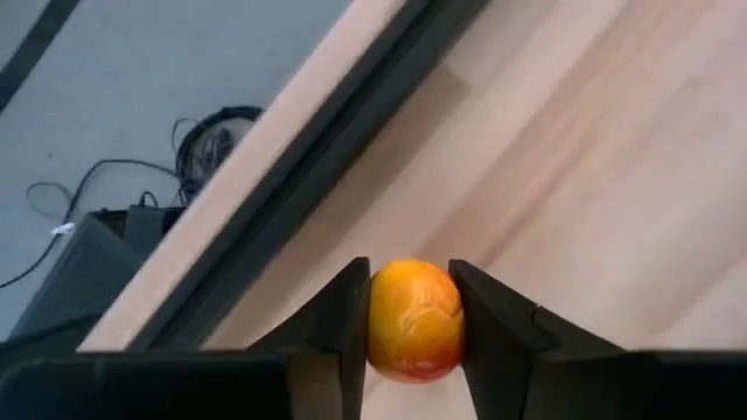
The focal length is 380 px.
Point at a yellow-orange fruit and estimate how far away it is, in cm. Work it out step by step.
Position in the image: (414, 317)
Edges: (416, 259), (416, 382)
Apparent size = 382 - 259 = 123 px
Actual size ≈ 2.9 cm
Depth = focal length · actual size / apparent size = 380 · 2.9 / 123 = 9.0 cm
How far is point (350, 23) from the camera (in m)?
0.126
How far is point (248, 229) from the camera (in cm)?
13.8
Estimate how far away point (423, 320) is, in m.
0.085
